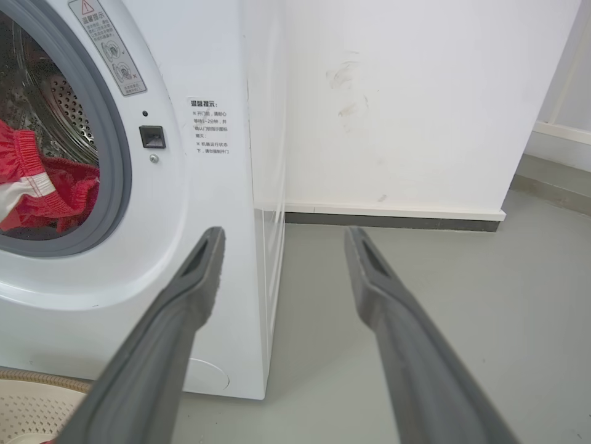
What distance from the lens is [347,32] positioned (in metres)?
0.727

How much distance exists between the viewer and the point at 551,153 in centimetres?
132.3

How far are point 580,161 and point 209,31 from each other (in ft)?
5.353

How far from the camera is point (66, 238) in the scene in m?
0.368

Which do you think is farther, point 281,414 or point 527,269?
point 527,269

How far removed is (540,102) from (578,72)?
612 mm

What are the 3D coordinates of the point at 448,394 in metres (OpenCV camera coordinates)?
(0.030, 0.034, 0.061)

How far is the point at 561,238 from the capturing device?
982 millimetres

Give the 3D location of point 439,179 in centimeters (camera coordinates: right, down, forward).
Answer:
(42.2, -12.6, 91.1)

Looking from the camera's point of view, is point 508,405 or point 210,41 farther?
point 508,405

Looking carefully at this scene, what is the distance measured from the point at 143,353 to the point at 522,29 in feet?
3.183

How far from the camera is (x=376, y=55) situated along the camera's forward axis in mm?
748

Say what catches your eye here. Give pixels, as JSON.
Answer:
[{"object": "broad white band", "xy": [7, 197]}]

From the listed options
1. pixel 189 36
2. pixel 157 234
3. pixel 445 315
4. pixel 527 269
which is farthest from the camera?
pixel 527 269

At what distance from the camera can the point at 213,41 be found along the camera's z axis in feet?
0.739

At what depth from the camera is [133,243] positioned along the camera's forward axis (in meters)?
0.367

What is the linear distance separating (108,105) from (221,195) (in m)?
0.135

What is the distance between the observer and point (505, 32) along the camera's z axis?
0.704 metres
